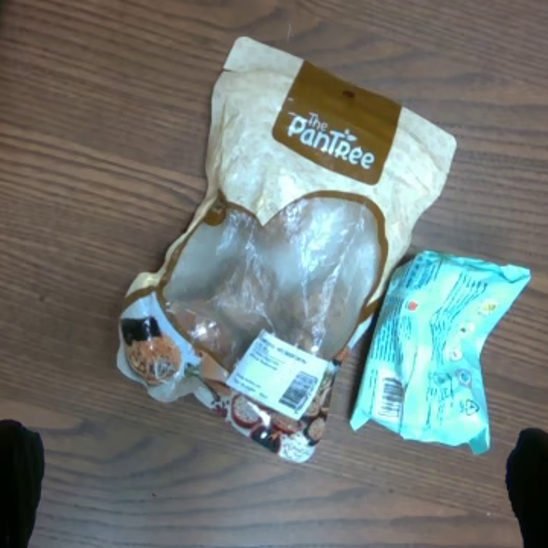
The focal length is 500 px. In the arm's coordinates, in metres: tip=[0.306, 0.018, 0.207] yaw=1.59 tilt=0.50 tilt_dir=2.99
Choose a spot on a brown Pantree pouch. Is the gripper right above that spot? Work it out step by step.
Brown Pantree pouch: at (244, 320)
Spot straight below the gripper: (238, 347)
Offset right in the picture ~ 0.003 m
Offset up in the picture ~ 0.015 m
Picture right, in the arm's axes = (cos(yaw), sin(yaw)) = (cos(1.59), sin(1.59)) = (-0.019, 1.000)
Picture up, in the arm's axes = (-sin(yaw), cos(yaw)) = (-1.000, -0.019)
Move = offset right * picture right + offset up * picture up = 0.003 * (-0.019, 1.000) + 0.015 * (-1.000, -0.019) = (-0.015, 0.003) m
Goal = tip + move = (0.306, 0.018) + (-0.015, 0.003) = (0.291, 0.021) m
Distance to move = sqrt((-0.015)**2 + 0.003**2) = 0.015 m
Lined up (within 0.02 m)? 0.015 < 0.02, so yes
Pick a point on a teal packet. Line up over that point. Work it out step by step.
Teal packet: at (454, 291)
Spot straight below the gripper: (238, 347)
Offset right in the picture ~ 0.125 m
Offset up in the picture ~ 0.033 m
Picture right, in the arm's axes = (cos(yaw), sin(yaw)) = (cos(1.59), sin(1.59)) = (-0.019, 1.000)
Picture up, in the arm's axes = (-sin(yaw), cos(yaw)) = (-1.000, -0.019)
Move = offset right * picture right + offset up * picture up = 0.125 * (-0.019, 1.000) + 0.033 * (-1.000, -0.019) = (-0.035, 0.124) m
Goal = tip + move = (0.306, 0.018) + (-0.035, 0.124) = (0.271, 0.142) m
Distance to move = sqrt((-0.035)**2 + 0.124**2) = 0.129 m
Lined up to begin with (within 0.02 m)? 0.129 >= 0.02, so no
